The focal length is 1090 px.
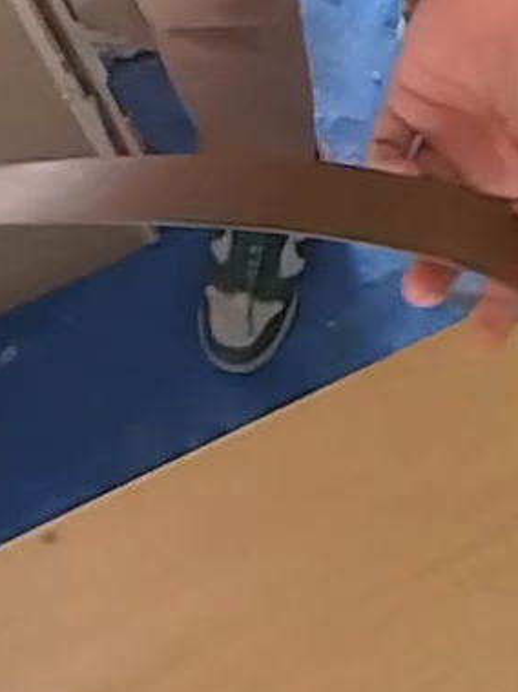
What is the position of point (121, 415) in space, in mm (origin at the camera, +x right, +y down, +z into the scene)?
(-143, 71, 1184)

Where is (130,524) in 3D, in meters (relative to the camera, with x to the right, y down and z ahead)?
(-0.065, 0.091, 0.578)

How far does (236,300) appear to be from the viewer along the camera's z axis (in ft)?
3.845

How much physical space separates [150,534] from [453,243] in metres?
0.256

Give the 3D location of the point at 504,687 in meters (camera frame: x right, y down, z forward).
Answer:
(0.123, 0.170, 0.549)

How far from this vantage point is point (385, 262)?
121.6cm

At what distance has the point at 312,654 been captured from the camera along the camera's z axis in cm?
55.5

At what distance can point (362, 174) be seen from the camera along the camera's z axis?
39.8 centimetres

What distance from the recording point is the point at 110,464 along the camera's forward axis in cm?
117.5

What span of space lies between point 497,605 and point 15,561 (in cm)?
24.5

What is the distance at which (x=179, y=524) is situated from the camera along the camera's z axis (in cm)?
57.3

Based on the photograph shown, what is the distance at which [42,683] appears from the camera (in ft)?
1.840

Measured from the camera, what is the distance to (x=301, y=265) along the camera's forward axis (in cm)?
117.4

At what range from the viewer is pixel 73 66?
98.6cm
